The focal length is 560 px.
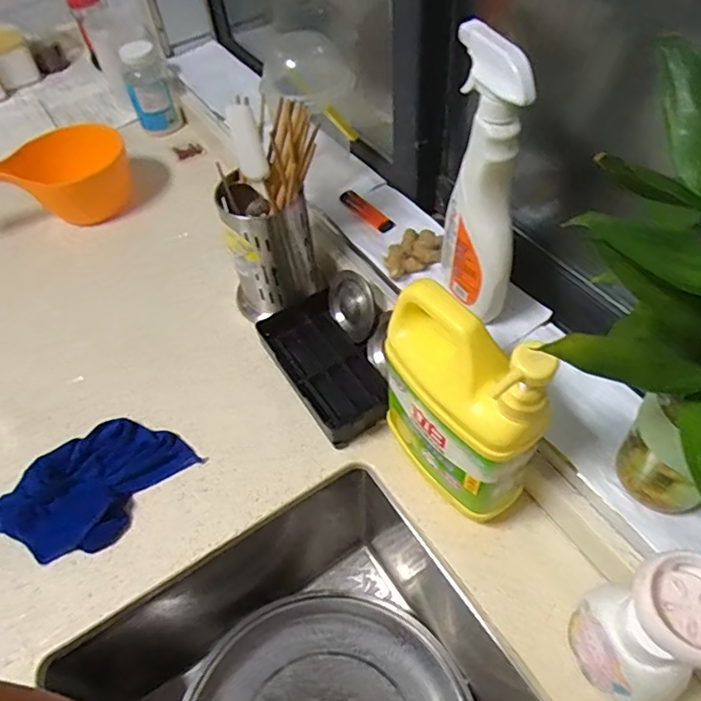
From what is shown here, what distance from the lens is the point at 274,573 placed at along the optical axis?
28.44 inches

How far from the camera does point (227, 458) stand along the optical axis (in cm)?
61.4

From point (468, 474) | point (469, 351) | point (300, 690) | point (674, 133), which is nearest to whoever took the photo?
point (674, 133)

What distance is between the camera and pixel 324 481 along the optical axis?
1.942 ft

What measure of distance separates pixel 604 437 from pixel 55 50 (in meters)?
1.359

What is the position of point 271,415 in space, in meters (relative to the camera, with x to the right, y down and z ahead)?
(-0.091, 0.074, 0.645)

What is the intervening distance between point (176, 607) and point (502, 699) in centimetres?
41.2

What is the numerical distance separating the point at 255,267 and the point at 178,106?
54.9 cm

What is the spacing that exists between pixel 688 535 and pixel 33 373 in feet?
2.319

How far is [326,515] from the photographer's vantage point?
747 mm

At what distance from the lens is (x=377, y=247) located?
69.2 cm

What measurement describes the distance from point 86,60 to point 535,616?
1.401m

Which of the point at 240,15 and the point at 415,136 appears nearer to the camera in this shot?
the point at 415,136

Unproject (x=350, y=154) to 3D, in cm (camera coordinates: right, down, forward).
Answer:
(0.0, -26.4, 75.4)

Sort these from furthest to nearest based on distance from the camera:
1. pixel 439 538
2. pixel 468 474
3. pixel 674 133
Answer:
pixel 439 538 > pixel 468 474 > pixel 674 133

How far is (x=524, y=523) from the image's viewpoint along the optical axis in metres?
0.549

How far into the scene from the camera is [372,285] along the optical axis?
657 millimetres

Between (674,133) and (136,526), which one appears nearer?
(674,133)

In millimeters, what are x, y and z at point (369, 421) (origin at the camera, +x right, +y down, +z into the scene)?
(21, 78, 613)

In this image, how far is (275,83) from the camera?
2.301 ft

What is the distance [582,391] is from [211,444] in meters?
0.392

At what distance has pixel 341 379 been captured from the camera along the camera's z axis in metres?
0.657

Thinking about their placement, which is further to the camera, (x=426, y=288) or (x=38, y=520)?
(x=38, y=520)
